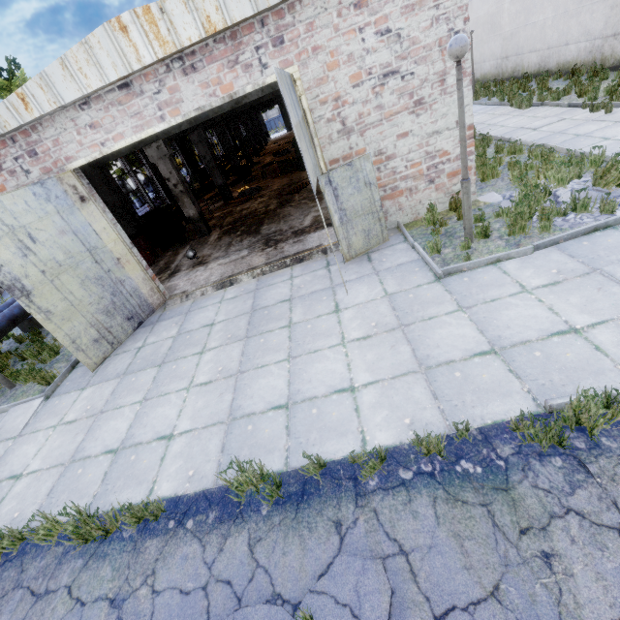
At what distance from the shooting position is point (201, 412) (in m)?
5.16

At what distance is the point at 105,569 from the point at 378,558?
3192mm

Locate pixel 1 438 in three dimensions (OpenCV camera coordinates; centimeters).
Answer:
(-648, 270, 651)

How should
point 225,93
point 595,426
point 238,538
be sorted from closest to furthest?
point 595,426, point 238,538, point 225,93

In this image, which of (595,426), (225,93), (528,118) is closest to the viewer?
(595,426)

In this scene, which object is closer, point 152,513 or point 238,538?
point 238,538

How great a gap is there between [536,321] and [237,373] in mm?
4777

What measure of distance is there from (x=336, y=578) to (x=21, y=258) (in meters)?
7.78

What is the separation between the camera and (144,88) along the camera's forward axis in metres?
6.47

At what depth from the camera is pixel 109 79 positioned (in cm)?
617

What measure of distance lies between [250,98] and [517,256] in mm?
10536

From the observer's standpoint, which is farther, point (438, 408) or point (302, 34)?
point (302, 34)

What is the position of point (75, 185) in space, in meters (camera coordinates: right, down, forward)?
(-5.50, -2.92, 7.26)

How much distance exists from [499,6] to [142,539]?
29354 millimetres

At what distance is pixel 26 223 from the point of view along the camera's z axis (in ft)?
20.9

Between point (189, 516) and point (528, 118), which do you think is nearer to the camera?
point (189, 516)

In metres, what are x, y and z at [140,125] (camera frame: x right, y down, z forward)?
(-3.72, -4.06, 6.83)

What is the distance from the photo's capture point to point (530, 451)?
3111 millimetres

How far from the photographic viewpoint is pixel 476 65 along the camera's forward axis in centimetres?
2292

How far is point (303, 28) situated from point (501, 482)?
802 cm

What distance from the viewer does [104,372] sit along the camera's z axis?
7.33 m

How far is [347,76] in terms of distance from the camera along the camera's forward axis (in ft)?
21.3

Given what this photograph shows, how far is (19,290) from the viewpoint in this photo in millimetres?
6180
